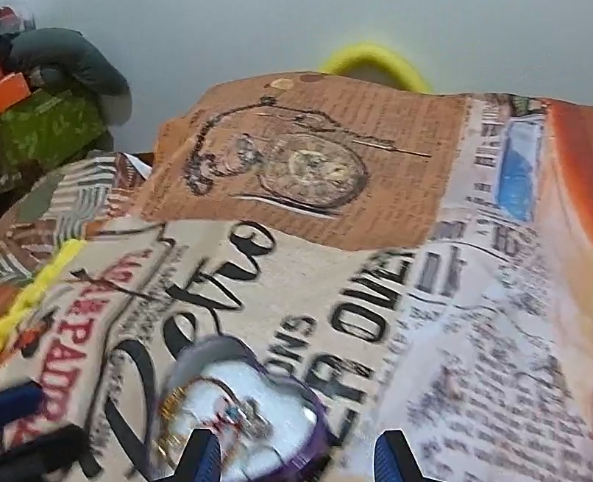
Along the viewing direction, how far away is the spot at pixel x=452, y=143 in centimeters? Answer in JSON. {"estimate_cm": 59.5}
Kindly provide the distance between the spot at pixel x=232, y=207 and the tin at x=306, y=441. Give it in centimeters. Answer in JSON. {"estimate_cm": 30.3}
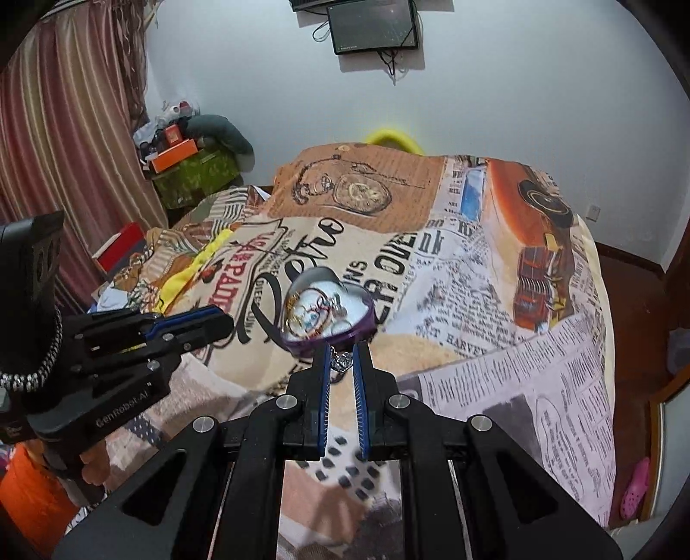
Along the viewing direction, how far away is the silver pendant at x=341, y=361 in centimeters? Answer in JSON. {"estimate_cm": 24.5}
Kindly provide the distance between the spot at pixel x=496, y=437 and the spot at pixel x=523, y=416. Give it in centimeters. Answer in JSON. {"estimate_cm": 20.0}
